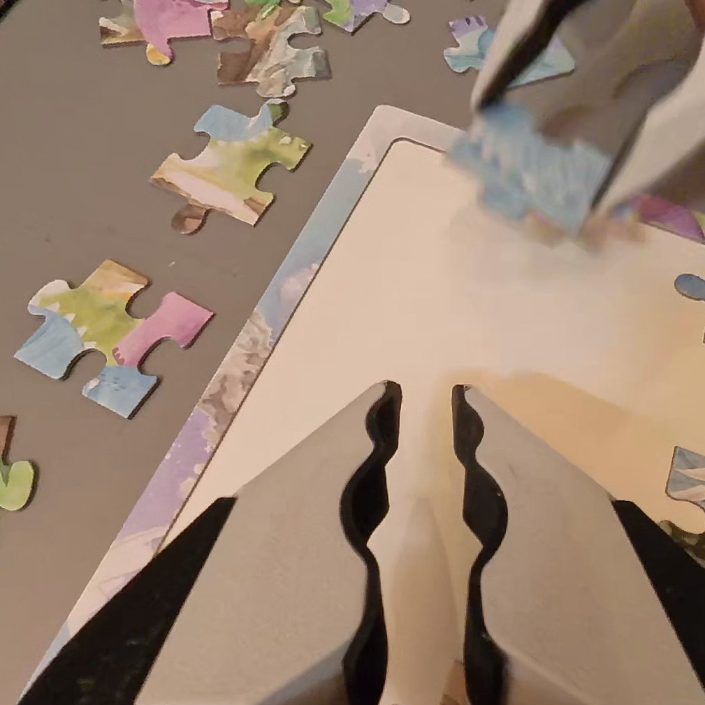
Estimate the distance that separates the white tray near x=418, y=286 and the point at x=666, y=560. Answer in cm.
15.1 cm

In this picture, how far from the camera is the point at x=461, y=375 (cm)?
19.3 cm

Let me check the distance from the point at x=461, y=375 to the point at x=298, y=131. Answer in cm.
12.9 cm

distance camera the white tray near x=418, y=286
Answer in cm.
21.3 cm

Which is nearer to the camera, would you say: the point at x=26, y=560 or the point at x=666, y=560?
the point at x=666, y=560

